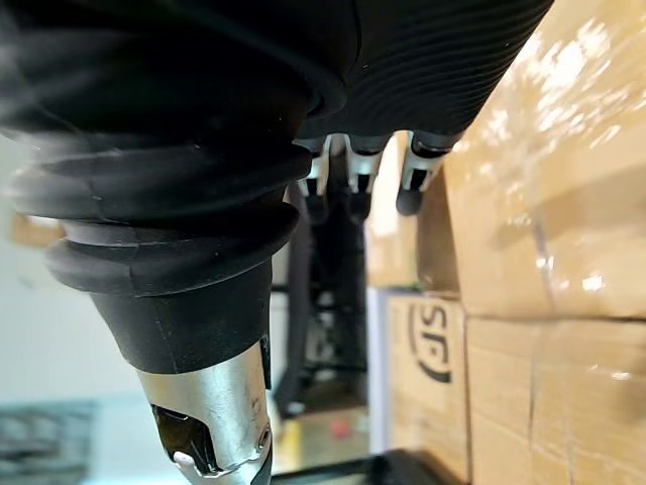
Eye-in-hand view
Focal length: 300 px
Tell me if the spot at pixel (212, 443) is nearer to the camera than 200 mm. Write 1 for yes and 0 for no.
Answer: 1
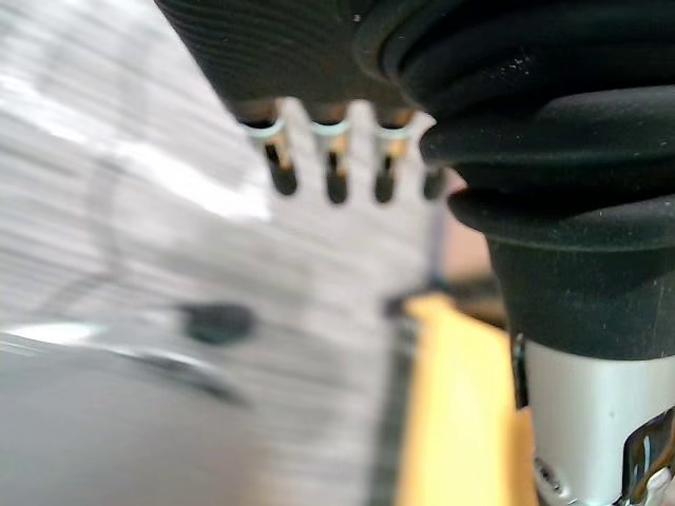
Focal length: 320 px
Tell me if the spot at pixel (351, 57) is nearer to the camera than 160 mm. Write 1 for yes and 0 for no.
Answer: 1
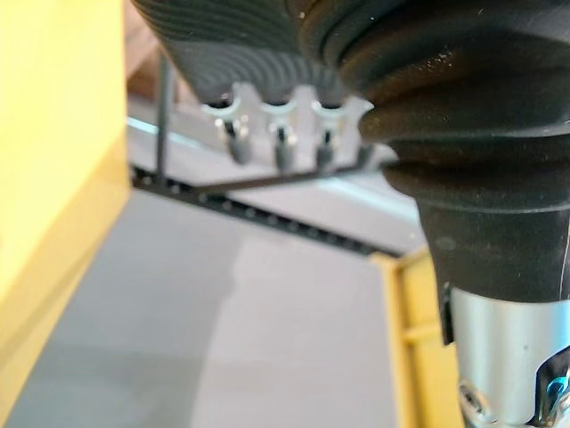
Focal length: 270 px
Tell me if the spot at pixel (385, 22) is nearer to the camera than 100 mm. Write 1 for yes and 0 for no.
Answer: 1
